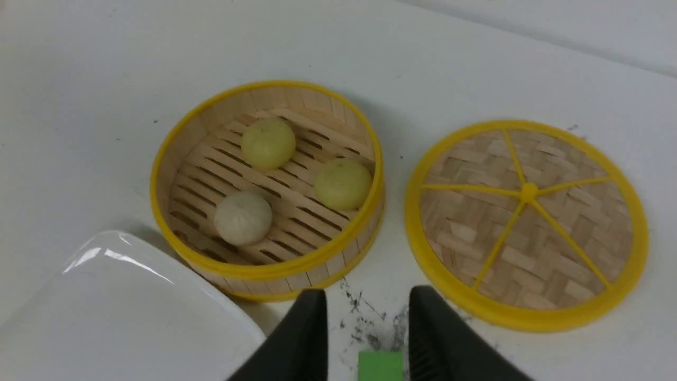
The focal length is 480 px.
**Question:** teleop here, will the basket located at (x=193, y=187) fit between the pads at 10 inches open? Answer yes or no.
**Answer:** Yes.

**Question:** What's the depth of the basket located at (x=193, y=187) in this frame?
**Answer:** Maybe 19.3 inches.

